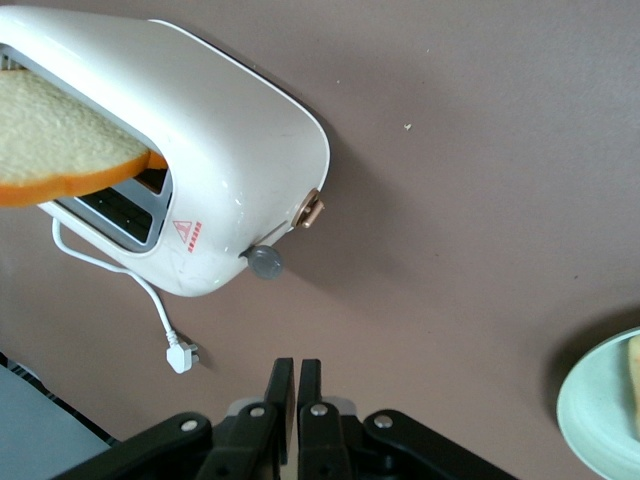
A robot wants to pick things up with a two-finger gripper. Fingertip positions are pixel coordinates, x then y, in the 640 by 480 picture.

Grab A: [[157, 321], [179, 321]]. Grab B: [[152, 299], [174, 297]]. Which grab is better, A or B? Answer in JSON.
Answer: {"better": "A", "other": "off_balance"}

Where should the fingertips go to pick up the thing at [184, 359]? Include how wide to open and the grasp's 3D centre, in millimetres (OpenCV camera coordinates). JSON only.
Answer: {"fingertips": [[165, 344], [202, 340]], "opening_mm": 69, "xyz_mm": [-189, 136, 514]}

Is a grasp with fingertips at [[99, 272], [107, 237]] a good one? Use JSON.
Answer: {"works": true}

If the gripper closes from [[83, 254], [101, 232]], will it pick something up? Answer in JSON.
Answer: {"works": true}

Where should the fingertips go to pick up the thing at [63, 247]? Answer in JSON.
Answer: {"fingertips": [[97, 228], [99, 272]]}

